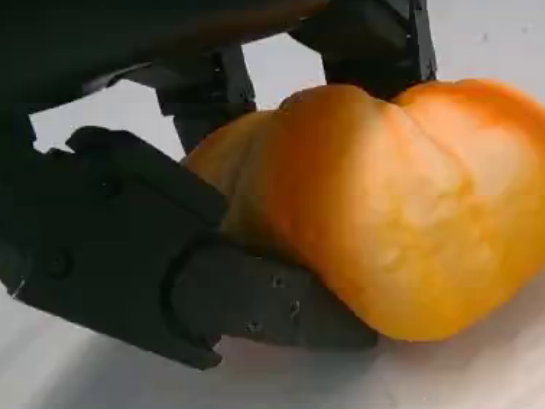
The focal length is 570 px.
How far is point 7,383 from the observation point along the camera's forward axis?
181 mm

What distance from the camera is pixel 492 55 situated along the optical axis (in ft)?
0.917

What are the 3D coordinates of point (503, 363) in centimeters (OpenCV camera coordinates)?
(5.6, 3.9, 13.6)

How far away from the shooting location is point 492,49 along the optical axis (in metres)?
0.285

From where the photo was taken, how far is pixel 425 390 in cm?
13.7

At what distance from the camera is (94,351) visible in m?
0.183

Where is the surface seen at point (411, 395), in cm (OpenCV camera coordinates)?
(3.3, 4.6, 13.8)

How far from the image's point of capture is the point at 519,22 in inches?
12.10

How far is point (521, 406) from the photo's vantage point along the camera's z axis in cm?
12.6

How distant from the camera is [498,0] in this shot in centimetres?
34.6

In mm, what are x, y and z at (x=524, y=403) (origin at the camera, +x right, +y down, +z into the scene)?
(57, 45, 126)

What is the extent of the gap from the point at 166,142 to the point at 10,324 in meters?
0.120

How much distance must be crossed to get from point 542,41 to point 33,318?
26.4cm

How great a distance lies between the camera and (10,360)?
7.48 inches
